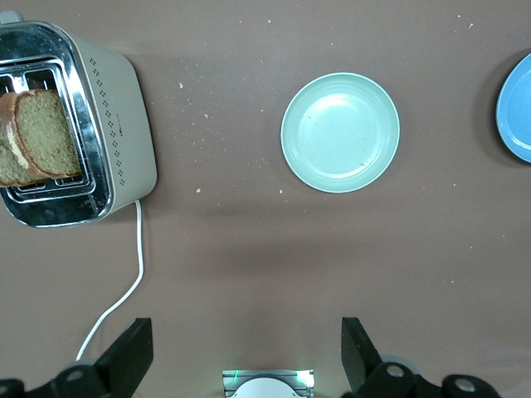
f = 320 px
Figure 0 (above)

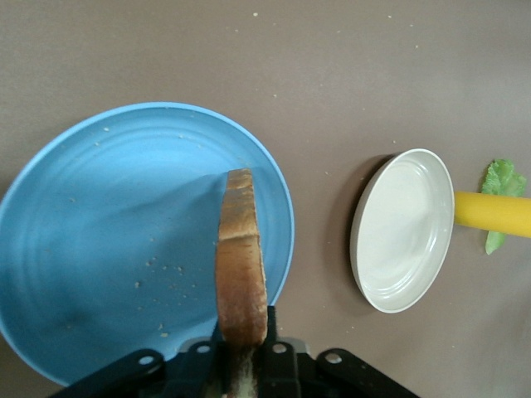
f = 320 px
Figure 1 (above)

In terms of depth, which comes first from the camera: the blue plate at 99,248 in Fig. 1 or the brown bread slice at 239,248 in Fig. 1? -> The brown bread slice
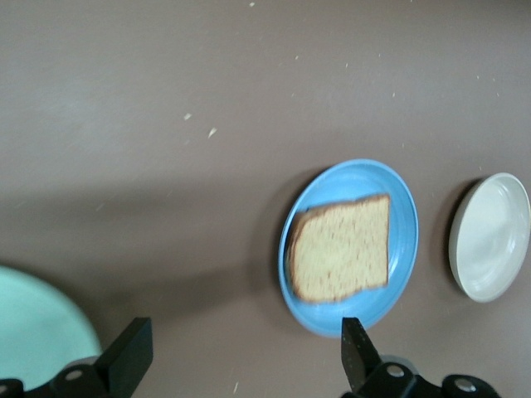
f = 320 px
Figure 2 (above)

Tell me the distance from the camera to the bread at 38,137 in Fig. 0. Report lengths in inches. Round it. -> 15 inches
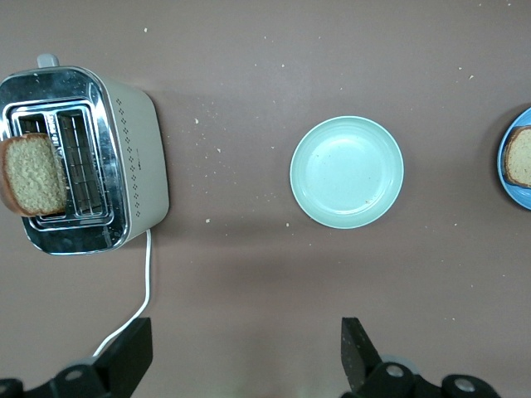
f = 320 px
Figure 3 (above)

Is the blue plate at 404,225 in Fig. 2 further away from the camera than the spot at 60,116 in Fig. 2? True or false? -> True
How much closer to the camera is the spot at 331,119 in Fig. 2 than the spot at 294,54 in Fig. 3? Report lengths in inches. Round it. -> 8 inches
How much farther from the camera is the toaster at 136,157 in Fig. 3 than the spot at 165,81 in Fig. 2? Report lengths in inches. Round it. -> 8 inches
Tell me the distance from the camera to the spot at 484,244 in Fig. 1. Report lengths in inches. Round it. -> 23 inches
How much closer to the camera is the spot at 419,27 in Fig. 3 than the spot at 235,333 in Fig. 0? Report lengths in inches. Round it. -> 5 inches
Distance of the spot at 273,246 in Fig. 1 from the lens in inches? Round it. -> 11 inches
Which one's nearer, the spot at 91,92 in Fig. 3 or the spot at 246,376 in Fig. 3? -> The spot at 91,92 in Fig. 3
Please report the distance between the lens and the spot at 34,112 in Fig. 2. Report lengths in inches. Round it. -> 9 inches
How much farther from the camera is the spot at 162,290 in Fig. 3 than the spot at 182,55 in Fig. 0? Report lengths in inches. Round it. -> 4 inches
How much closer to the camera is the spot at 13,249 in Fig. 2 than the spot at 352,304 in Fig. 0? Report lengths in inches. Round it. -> 16 inches
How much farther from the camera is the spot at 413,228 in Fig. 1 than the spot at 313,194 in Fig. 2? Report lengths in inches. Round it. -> 3 inches
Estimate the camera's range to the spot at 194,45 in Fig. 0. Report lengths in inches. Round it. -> 21 inches
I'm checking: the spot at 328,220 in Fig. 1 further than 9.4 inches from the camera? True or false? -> True
